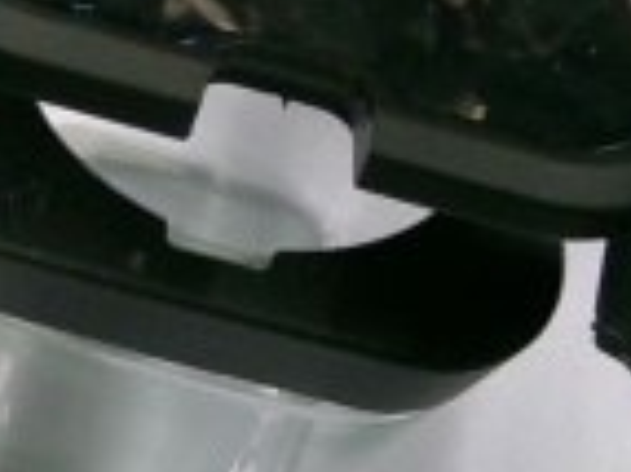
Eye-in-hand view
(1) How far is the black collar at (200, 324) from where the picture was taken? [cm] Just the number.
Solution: 9.4
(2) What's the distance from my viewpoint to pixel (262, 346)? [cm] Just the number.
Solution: 9.6
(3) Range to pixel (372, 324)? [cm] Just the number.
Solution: 9.8
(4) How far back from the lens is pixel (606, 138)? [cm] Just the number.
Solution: 8.5
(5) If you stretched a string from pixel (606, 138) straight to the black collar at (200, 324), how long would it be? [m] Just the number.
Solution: 0.040
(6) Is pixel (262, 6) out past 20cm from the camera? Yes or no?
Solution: No.
